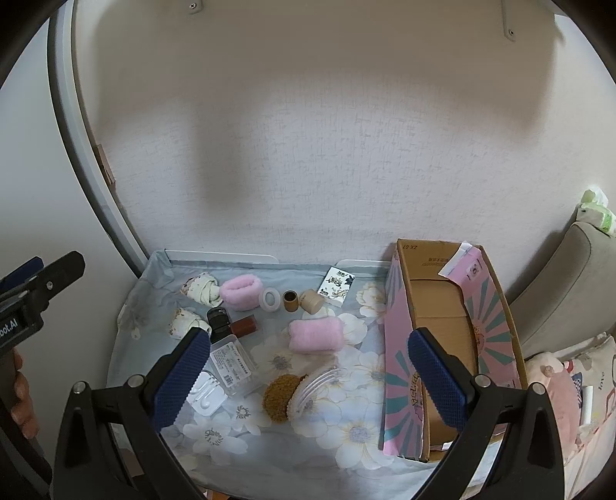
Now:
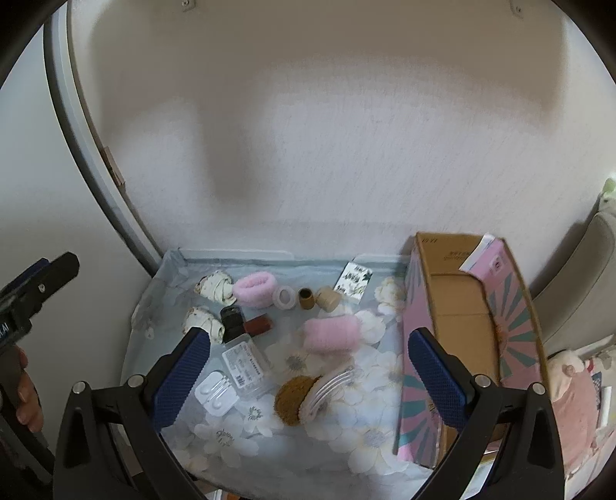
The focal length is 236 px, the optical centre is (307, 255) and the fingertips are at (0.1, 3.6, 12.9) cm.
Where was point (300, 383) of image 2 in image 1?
[287, 381]
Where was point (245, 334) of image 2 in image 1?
[231, 335]
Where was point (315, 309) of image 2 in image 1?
[299, 311]
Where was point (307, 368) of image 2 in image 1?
[292, 367]
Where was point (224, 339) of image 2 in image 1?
[211, 339]
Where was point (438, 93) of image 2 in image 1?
[425, 110]
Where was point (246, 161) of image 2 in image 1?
[239, 166]
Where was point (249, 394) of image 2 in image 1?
[236, 393]
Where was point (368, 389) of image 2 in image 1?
[351, 387]
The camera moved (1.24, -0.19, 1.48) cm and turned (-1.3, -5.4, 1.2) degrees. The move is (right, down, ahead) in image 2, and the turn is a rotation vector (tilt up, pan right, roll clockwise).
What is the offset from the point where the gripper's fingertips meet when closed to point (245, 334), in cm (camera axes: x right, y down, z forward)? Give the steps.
In image 1: (231, 335)
Lens distortion: too large to triangulate
Estimated depth ≈ 32.0 cm
Right of the camera ≈ -9.0 cm
Down from the camera ≈ 11.4 cm
Offset = (right, down, depth) − fingertips = (-9.0, 11.4, 32.0) − (0.1, 3.6, 12.9) = (-9.1, 7.8, 19.1) cm
Between the fingers? no
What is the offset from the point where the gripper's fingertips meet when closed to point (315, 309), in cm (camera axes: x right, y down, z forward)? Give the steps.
In image 1: (299, 311)
Lens distortion: small
Corrected for the turn = (299, 311) rotated by (1.3, 5.4, -1.2) degrees = (322, 305)
Parallax in x = 322 − 315 = 7 px, too small to triangulate
Estimated depth ≈ 36.6 cm
Right of the camera = (x − centre x) × depth ÷ focal length = (315 − 307) × 36.6 ÷ 236 = 1.2 cm
Down from the camera = (y − centre y) × depth ÷ focal length = (309 − 255) × 36.6 ÷ 236 = 8.4 cm
Offset = (right, down, depth) − fingertips = (1.2, 8.4, 36.6) − (0.1, 3.6, 12.9) = (1.1, 4.8, 23.7) cm
Between the fingers? no
